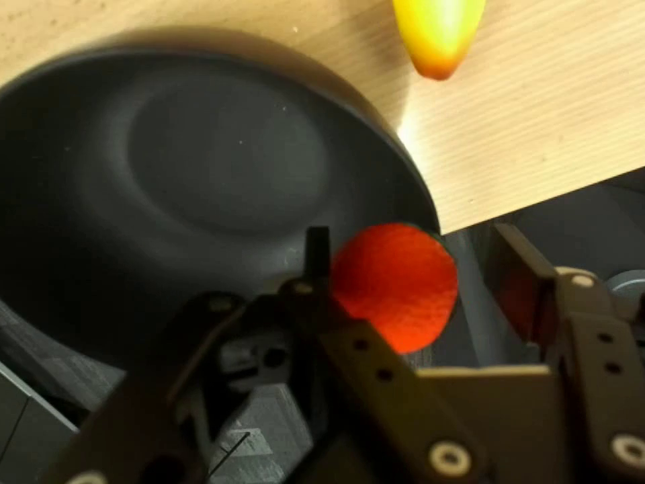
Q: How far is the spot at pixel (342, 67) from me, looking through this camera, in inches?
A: That's 7.8 in.
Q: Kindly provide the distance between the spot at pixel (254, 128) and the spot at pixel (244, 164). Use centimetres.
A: About 2.0 cm apart.
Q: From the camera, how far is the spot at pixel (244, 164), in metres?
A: The spot at pixel (244, 164) sits about 0.227 m away.
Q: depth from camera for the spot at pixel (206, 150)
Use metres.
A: Roughly 0.224 m from the viewpoint.
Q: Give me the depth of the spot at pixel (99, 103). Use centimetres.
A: 20.3 cm from the camera.
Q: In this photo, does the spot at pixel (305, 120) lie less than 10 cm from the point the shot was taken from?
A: nope
